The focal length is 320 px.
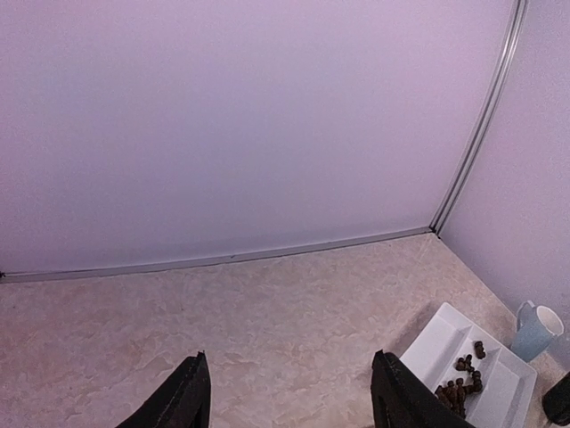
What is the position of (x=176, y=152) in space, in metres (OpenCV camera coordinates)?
(-0.172, -0.097, 0.471)

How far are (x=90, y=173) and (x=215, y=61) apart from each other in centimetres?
25.6

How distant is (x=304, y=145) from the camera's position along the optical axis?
0.565m

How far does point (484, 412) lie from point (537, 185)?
55.3 centimetres

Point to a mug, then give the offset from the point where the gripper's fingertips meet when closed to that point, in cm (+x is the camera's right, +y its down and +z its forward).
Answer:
(539, 330), offset (49.1, 17.4, 34.9)

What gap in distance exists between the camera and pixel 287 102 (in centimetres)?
50.0

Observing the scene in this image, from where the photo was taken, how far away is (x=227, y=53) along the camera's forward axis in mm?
412

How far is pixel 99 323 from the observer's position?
0.414 m

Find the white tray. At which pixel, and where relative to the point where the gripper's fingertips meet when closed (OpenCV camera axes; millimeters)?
(441, 339), offset (298, 189, 429)

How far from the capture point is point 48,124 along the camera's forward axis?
0.349m

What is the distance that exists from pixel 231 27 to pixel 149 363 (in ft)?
1.614

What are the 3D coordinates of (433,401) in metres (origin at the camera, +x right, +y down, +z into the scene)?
(0.035, 0.045, 0.061)

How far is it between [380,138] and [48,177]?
0.625 meters

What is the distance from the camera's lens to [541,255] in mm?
613

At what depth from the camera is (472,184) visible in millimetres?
804

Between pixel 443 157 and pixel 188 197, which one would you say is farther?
pixel 443 157

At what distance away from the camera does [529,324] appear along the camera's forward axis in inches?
18.75

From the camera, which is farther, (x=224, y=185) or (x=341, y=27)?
(x=224, y=185)
